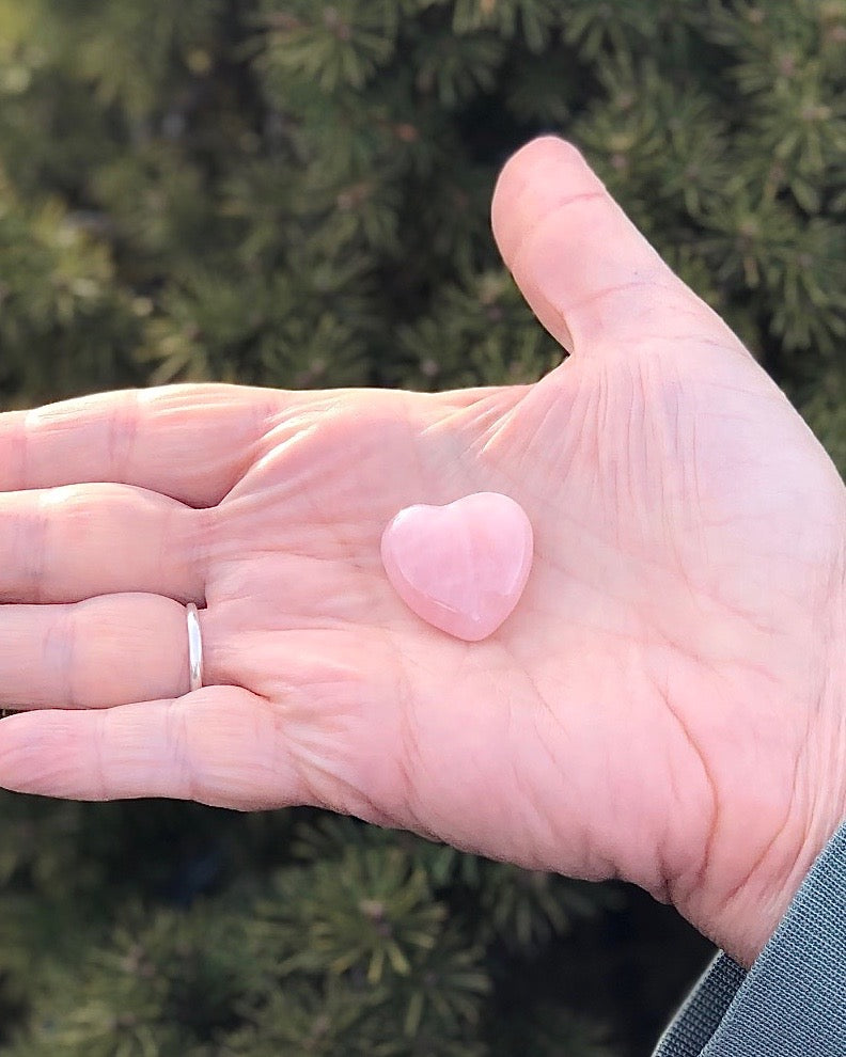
Grasp planning: width of the rose quartz heart (centimeters)?
roughly 2.5 centimeters
